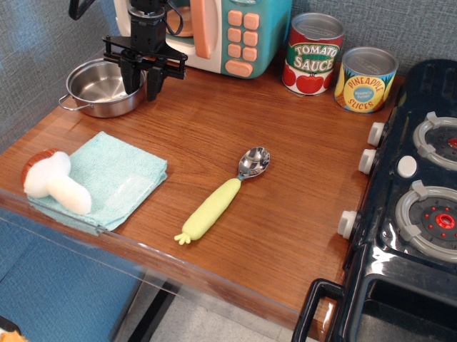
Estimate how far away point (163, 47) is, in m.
0.52
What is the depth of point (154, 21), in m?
0.47
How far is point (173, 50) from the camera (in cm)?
51.5
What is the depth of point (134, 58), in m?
0.52
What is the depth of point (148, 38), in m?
0.49
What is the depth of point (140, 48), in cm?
50.1
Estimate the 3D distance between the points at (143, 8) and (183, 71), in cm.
8.5
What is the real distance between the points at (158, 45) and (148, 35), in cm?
2.4
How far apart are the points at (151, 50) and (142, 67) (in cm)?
3.2
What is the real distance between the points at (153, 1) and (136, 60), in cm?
8.3
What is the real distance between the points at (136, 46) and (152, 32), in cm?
2.9
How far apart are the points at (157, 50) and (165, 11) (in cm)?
4.6
